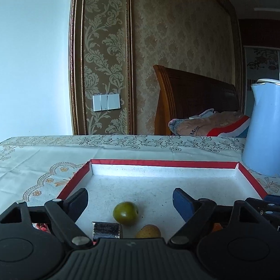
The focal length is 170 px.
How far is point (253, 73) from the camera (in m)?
2.534
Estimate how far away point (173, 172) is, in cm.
32.4
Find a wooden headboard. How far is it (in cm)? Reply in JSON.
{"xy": [191, 99], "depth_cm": 132.9}
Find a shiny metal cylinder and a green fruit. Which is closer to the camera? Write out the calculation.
Shiny metal cylinder: pixel (106, 230), depth ≈ 16.9 cm
Green fruit: pixel (125, 212), depth ≈ 20.7 cm
Comparison: 16.9 < 20.7
Closer to the camera: shiny metal cylinder
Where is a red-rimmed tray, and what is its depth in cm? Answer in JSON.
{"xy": [164, 163], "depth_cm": 32.5}
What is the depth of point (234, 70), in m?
2.104
